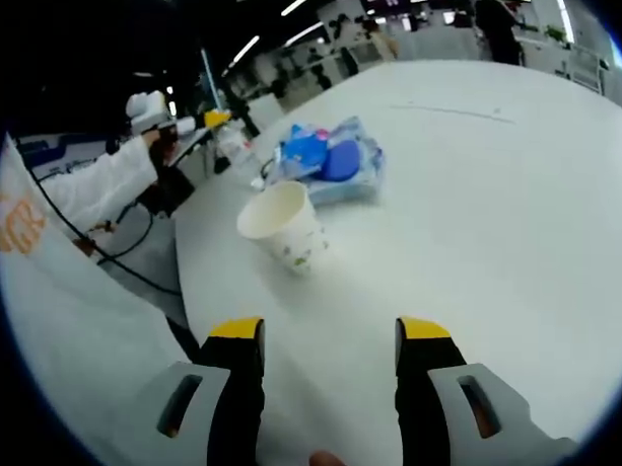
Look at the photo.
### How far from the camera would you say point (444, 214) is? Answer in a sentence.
That's 18.6 cm.

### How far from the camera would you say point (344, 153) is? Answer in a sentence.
That's 32.1 cm.

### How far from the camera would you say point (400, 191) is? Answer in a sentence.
That's 23.4 cm.

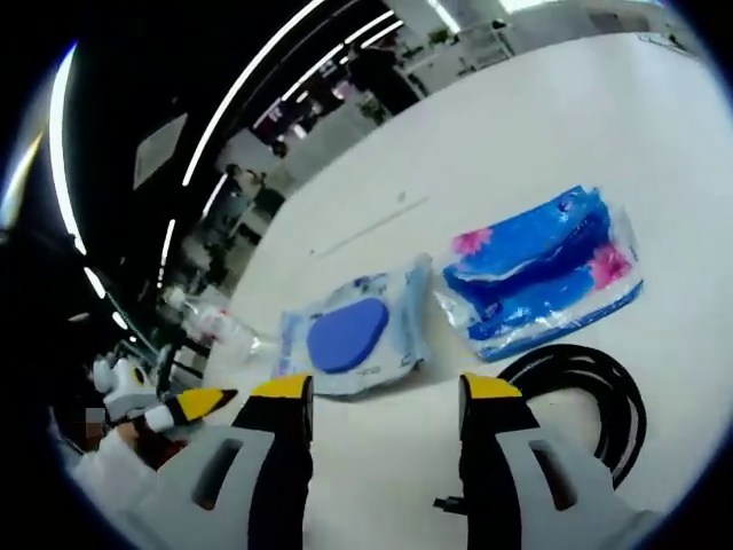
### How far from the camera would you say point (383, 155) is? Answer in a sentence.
That's 52.3 cm.

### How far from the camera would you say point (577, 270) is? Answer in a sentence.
That's 12.2 cm.

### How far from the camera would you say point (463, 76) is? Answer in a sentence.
That's 205.0 cm.

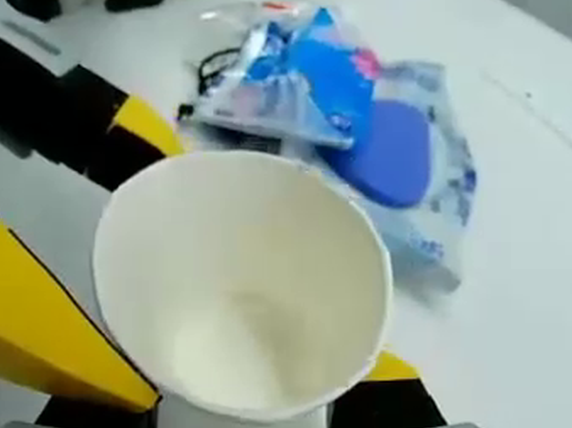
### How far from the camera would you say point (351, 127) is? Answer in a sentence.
That's 21.3 cm.

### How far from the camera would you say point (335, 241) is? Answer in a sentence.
That's 9.5 cm.

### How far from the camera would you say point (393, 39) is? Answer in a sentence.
That's 39.4 cm.

